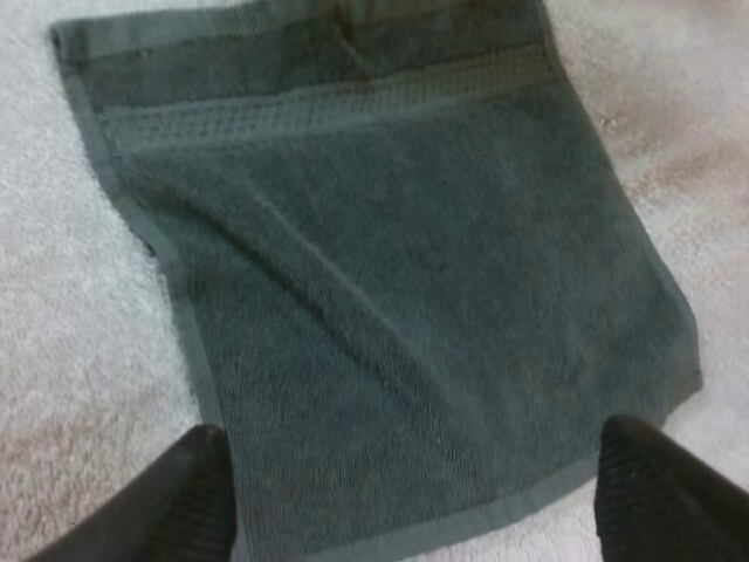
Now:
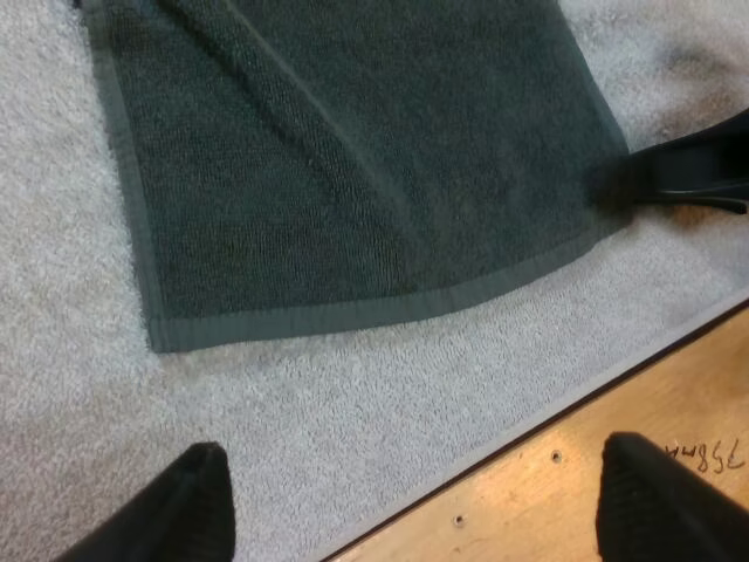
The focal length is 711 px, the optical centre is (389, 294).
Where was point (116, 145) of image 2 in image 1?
[198, 393]
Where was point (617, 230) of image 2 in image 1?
[689, 396]
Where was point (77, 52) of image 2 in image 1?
[156, 301]
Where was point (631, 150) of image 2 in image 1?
[696, 312]
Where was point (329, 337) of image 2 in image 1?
[412, 561]
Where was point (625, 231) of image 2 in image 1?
[696, 396]
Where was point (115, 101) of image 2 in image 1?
[195, 348]
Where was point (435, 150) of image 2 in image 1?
[504, 345]
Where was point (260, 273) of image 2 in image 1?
[342, 505]
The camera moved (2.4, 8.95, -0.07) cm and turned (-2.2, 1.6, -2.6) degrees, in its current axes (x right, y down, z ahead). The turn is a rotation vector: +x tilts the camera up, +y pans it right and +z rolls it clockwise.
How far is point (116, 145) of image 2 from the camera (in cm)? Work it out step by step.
Match in image 1: (198, 393)
Lens distortion: small
With the camera's turn undone = (198, 393) rotated by (2.2, -1.6, 2.6) degrees = (174, 357)
Parallax in y = 357 - 145 = 212 px
Pixels from centre = 357 - 294 = 63 px
Depth = (focal length * move down - pixels from centre * move ahead) / parallax = (711 * 8.95 - 63 * (-0.07)) / 212 = (6363.45 - (-4.41)) / 212 = 6367.86 / 212 = 30.0 cm
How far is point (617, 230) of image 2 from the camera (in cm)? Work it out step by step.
Match in image 1: (689, 396)
Lens distortion: small
With the camera's turn undone = (689, 396) rotated by (2.2, -1.6, 2.6) degrees = (660, 380)
Parallax in y = 380 - 230 = 150 px
Pixels from centre = 380 - 294 = 86 px
Depth = (focal length * move down - pixels from centre * move ahead) / parallax = (711 * 8.95 - 86 * (-0.07)) / 150 = (6363.45 - (-6.02)) / 150 = 6369.47 / 150 = 42.5 cm
